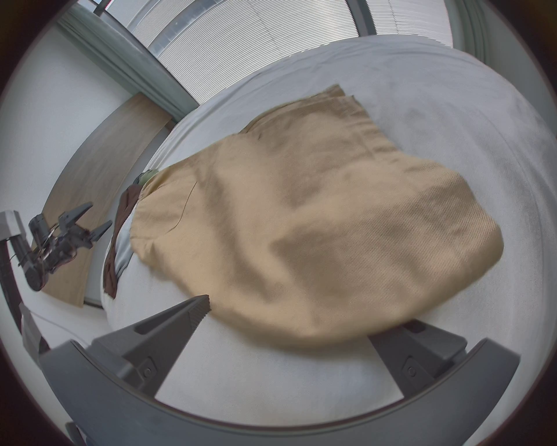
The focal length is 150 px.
From the camera, how far is the point at (343,107)?
13.8 centimetres

What's the camera's distance to the point at (164,256)?
15.0 centimetres

Could you check which is nearer to the camera, the point at (284,315) or the point at (296,108)?
The point at (284,315)

How far into the scene is the point at (306,307), counting from the camera?
8.4 centimetres

How far is the point at (341,124) from me, looking through this camera?
13.9 centimetres

depth of the point at (374,148)
11.0 centimetres

Taking depth into account, what's the distance between the point at (296,108) and the point at (164,256)?
24.9 centimetres

